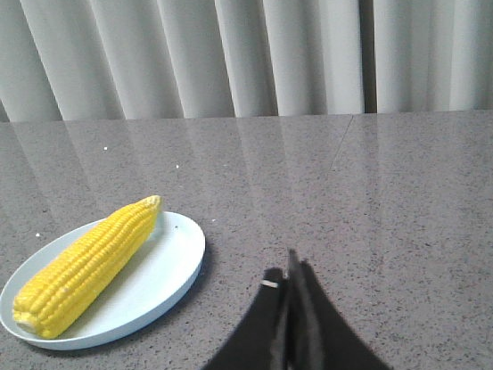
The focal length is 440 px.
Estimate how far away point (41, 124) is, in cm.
92.7
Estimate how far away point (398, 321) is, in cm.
33.6
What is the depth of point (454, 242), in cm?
41.0
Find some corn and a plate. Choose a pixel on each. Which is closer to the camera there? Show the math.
Corn: pixel (58, 294), depth ≈ 35.9 cm
Plate: pixel (163, 269), depth ≈ 42.6 cm
Comparison: 35.9 < 42.6
Closer to the camera: corn
